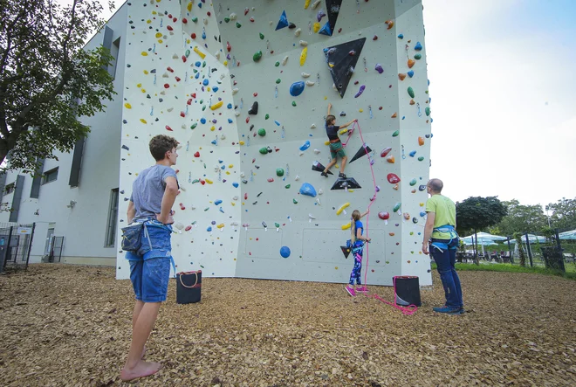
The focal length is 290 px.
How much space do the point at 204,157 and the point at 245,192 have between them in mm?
1178

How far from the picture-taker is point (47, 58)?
7.68m

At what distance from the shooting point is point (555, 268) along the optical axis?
7.89 meters

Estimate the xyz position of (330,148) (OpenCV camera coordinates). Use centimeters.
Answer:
(79, -83, 536)

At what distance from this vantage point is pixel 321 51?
5594 millimetres

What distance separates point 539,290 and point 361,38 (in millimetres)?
5446

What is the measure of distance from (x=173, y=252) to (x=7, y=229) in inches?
249

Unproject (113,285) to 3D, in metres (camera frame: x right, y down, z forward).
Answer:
(-2.94, 1.55, 4.84)

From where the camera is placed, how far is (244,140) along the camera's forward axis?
19.8ft

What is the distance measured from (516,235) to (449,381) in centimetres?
1236

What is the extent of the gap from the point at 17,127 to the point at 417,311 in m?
9.72

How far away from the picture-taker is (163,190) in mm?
1822

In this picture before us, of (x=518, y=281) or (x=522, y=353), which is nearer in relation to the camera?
(x=522, y=353)

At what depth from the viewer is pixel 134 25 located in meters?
6.11

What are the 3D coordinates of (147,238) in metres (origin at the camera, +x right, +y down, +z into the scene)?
(-0.83, 0.27, 1.70)

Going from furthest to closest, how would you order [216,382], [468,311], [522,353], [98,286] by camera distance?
1. [98,286]
2. [468,311]
3. [522,353]
4. [216,382]

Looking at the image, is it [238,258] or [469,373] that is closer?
[469,373]

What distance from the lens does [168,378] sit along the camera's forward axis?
1.66 metres

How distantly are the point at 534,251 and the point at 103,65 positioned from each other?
16730 mm

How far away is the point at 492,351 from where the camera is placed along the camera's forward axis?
6.59 feet

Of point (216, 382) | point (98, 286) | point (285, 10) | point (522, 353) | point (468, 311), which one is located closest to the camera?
point (216, 382)

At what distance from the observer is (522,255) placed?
401 inches
